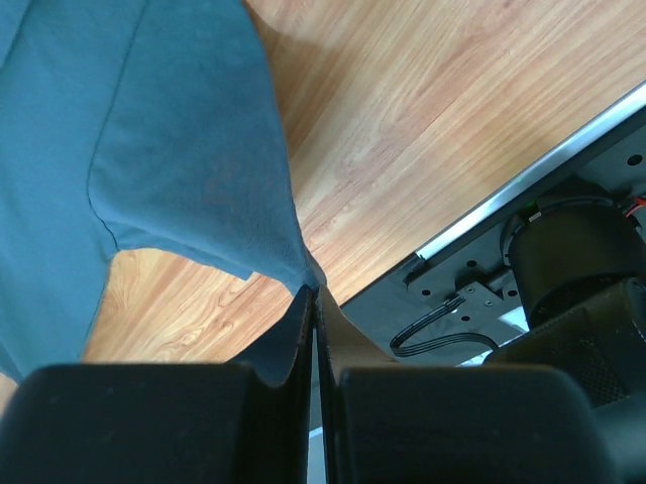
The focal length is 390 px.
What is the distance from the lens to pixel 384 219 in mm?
253

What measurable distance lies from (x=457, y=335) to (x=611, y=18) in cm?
21.4

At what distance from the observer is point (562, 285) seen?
0.180 m

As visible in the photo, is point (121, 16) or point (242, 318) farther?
point (242, 318)

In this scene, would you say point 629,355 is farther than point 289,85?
No

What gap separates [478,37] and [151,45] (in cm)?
16.4

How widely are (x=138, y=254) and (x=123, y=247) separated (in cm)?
1.3

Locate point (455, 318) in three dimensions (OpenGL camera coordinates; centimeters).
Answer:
(10.2, -5.8, -29.0)

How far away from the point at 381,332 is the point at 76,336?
0.326 metres

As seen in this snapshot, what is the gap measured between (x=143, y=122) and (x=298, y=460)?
0.225m

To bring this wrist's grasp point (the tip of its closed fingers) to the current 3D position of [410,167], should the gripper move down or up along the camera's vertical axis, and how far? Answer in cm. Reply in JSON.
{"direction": "up", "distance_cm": 6.2}

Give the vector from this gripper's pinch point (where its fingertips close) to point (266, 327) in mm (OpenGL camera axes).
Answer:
(-46, -59, -207)

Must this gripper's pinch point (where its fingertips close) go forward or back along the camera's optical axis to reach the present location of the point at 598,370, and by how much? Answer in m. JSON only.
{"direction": "back", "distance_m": 0.024}

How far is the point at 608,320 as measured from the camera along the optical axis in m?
0.126

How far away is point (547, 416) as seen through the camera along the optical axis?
0.101 ft

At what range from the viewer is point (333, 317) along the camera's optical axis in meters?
0.107

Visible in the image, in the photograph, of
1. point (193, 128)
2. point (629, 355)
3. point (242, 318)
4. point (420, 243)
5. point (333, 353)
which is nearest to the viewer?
point (333, 353)

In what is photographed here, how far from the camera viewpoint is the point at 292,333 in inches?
3.72

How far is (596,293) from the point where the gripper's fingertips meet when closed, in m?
0.100

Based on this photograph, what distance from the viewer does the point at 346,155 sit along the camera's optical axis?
0.227m

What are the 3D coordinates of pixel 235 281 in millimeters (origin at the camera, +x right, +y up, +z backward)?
(-68, -34, -320)

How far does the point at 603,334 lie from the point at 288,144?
0.570ft

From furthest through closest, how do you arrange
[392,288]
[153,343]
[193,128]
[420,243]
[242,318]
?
[153,343], [242,318], [392,288], [420,243], [193,128]

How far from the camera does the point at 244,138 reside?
22.5 cm

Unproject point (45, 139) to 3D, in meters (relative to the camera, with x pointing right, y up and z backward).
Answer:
(-0.181, 0.067, -0.256)

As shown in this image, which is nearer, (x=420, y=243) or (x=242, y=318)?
(x=420, y=243)

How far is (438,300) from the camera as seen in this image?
0.945 ft
